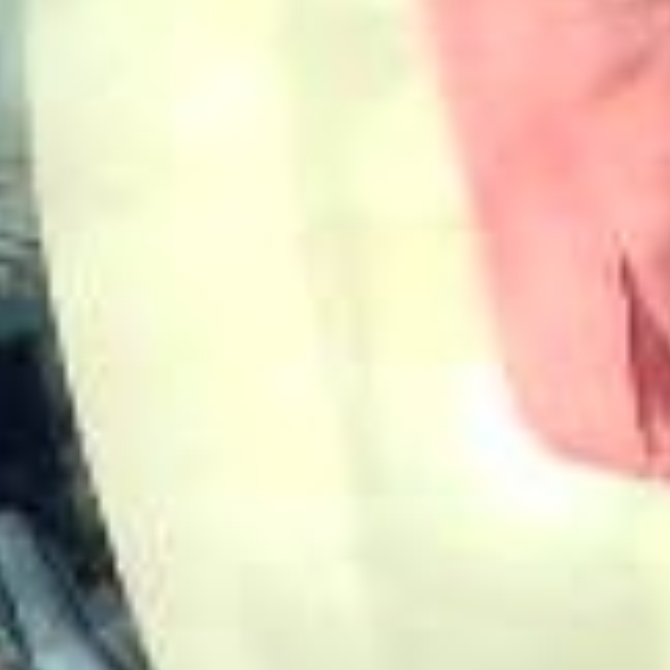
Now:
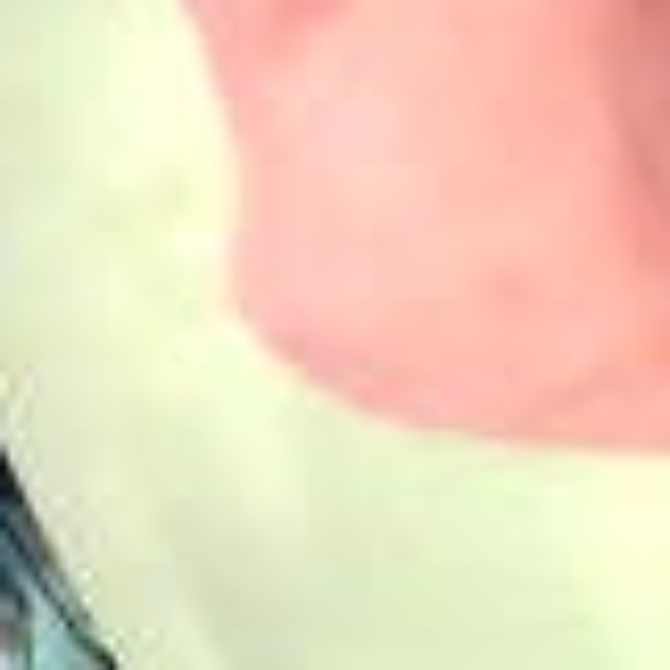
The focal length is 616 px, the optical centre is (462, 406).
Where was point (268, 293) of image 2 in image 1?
[657, 335]
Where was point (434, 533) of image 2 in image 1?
out of view
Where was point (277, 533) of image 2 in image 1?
[479, 571]
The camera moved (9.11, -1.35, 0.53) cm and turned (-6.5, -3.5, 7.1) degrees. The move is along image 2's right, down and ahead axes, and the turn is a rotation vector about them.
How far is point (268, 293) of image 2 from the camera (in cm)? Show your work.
Match in image 1: (657, 335)
Lens distortion: small
With the camera's turn undone = (657, 335) rotated by (6.5, 3.5, -7.1) degrees = (689, 234)
Disparity in x = 689 - 268 = 421 px
Pixels from centre = 689 - 462 = 227 px
Depth = (focal length * move right - pixels from centre * move ahead) / disparity = (616 * 9.11 - 227 * 0.53) / 421 = (5611.76 - 120.31) / 421 = 5491.45 / 421 = 13.0 cm
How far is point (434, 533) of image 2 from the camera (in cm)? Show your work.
Match in image 1: out of view, so can't triangulate
Depth ≈ 17.8 cm
